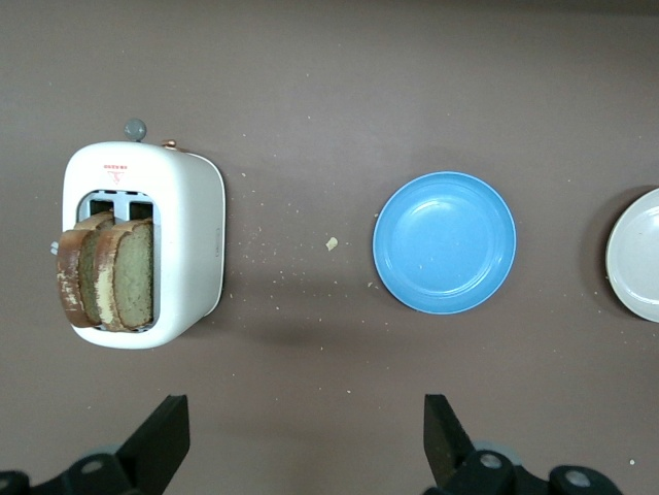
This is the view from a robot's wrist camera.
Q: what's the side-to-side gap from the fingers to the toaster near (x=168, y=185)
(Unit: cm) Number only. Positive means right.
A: -15.9
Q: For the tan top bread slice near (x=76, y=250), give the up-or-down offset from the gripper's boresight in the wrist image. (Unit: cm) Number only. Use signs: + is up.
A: +4.7
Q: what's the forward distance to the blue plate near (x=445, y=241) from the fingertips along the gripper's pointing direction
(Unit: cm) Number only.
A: 40.9
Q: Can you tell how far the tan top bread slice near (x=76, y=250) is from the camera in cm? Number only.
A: 35.7
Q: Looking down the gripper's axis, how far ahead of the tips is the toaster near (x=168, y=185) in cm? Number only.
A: 25.4
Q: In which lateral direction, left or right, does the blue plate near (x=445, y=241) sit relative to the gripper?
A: right
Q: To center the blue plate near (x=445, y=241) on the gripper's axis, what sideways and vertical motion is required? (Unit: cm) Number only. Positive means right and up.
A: (+16.9, +4.1)
